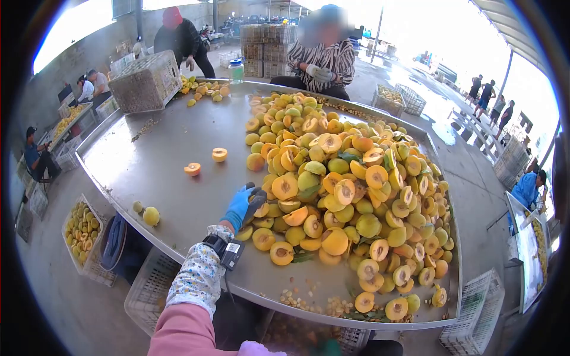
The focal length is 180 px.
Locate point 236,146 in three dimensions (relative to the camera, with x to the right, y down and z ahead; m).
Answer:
(-0.225, -0.141, 0.755)

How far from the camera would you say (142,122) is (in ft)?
2.82

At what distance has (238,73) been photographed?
39.34 inches

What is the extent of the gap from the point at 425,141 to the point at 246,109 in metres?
1.15

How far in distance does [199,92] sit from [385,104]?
5.813 feet

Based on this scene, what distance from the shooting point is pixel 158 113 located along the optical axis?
2.968 feet

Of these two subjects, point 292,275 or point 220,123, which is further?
point 220,123

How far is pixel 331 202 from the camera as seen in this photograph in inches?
18.20

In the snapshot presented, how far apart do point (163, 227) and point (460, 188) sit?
91.16 inches

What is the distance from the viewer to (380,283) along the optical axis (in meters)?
0.40

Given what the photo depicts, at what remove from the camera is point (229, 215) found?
43.5 centimetres

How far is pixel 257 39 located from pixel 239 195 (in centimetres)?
230.8

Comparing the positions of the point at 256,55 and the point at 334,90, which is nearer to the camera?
the point at 334,90

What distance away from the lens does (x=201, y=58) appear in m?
1.72

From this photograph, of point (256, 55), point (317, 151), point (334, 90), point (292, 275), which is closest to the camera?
point (292, 275)

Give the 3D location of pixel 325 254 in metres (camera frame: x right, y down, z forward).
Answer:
(0.094, 0.197, 0.439)

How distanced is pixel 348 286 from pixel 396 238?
0.610ft

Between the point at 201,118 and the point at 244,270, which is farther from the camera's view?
the point at 201,118

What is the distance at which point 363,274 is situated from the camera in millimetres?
399

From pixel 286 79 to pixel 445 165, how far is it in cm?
186.8

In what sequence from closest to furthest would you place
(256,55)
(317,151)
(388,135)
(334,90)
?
(317,151), (388,135), (334,90), (256,55)

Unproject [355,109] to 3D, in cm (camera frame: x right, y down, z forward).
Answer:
(41.0, -42.9, 101.9)

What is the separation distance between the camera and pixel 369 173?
1.417 ft
